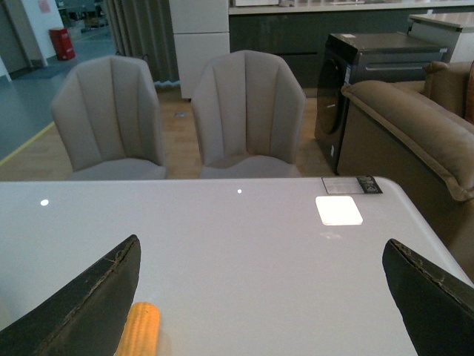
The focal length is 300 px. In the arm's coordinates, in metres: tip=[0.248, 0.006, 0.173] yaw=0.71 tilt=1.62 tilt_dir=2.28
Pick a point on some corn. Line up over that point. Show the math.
Corn: at (138, 340)
Going straight down, the gripper lands: below the image
Offset right in the image ≈ -0.141 m
Offset up in the image ≈ 0.157 m
Image right, in the arm's axes = (cos(yaw), sin(yaw)) = (cos(0.71), sin(0.71)) = (0.758, 0.652)
Image up, in the arm's axes = (-sin(yaw), cos(yaw)) = (-0.652, 0.758)
Move = offset right * image right + offset up * image up = -0.141 * (0.758, 0.652) + 0.157 * (-0.652, 0.758) = (-0.209, 0.027) m
New position = tip + move = (0.248, 0.006) + (-0.209, 0.027) = (0.039, 0.033) m
Distance to move = sqrt((-0.209)^2 + 0.027^2) = 0.211 m
Already lined up (within 0.02 m)? 0.211 >= 0.02, so no
